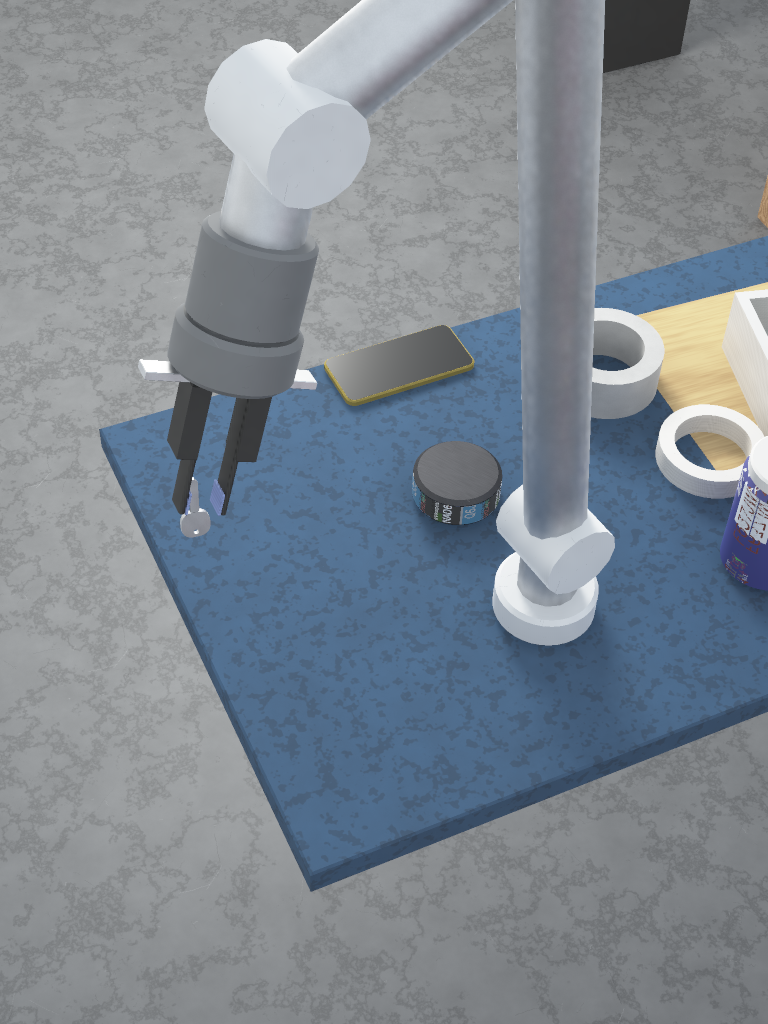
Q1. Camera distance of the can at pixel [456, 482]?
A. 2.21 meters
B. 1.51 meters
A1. B. 1.51 meters

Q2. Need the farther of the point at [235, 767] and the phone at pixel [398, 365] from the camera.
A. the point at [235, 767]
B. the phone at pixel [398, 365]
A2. A. the point at [235, 767]

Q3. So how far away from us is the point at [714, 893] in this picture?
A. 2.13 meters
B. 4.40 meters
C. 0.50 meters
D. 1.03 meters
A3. A. 2.13 meters

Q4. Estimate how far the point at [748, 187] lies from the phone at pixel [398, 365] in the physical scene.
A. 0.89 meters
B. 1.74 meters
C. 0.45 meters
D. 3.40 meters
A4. B. 1.74 meters

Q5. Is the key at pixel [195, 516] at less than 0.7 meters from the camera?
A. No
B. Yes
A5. A. No

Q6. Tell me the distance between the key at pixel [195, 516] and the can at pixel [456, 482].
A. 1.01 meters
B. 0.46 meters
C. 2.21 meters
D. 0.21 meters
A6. B. 0.46 meters

